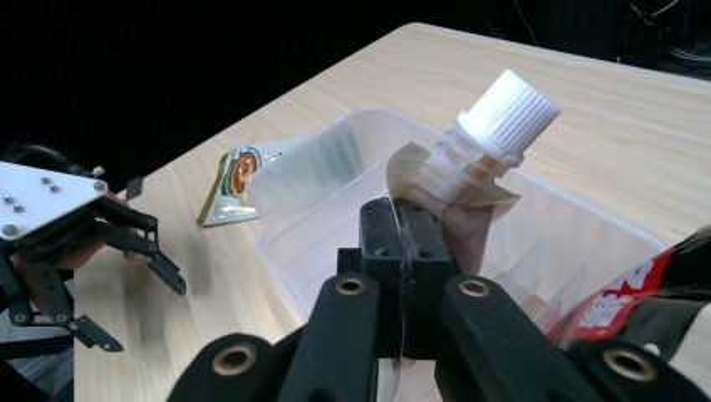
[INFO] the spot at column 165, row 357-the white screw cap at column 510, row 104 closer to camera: the white screw cap at column 510, row 104
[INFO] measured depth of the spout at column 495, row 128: 4 in
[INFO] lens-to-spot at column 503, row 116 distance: 4 in
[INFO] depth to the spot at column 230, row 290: 13 in
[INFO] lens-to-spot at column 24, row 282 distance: 10 in
